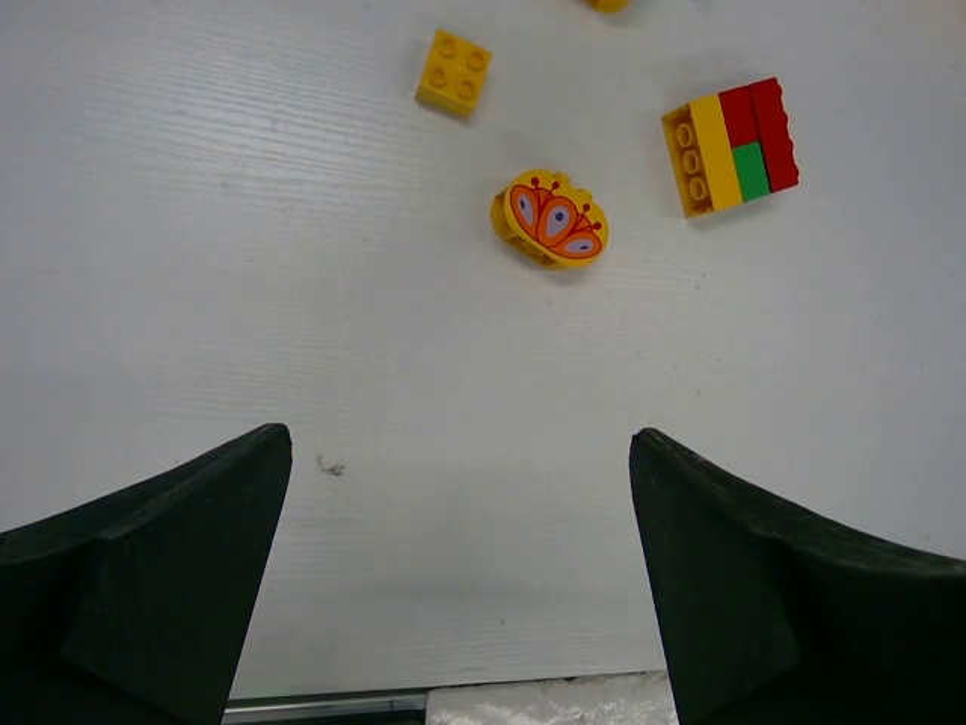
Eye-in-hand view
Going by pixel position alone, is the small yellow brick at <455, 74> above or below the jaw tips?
The small yellow brick at <455, 74> appears above the jaw tips in the picture.
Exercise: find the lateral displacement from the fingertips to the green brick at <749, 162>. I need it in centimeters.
It comes to 16.1 centimeters right.
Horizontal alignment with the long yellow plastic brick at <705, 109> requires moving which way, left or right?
Pretty sure it's right.
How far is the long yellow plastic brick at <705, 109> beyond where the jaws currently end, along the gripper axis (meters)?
0.240 meters ahead.
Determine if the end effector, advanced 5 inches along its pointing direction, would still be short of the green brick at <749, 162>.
Yep.
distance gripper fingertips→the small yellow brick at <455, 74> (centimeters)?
Roughly 23.2 centimeters.
